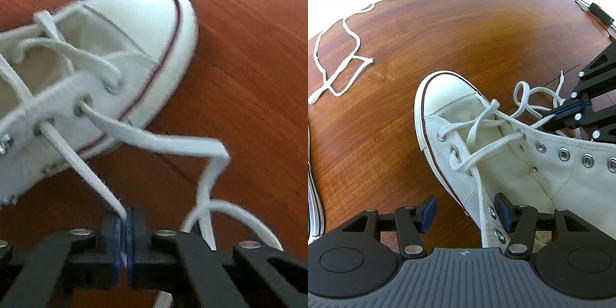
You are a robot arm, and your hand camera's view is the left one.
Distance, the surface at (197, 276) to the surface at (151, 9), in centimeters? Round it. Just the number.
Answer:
16
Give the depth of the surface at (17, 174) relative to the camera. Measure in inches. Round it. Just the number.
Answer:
6
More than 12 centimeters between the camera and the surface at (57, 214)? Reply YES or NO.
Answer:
YES
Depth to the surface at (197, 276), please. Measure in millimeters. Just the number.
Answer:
81
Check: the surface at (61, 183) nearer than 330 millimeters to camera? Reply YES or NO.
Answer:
YES
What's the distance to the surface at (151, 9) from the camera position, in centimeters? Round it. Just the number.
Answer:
20
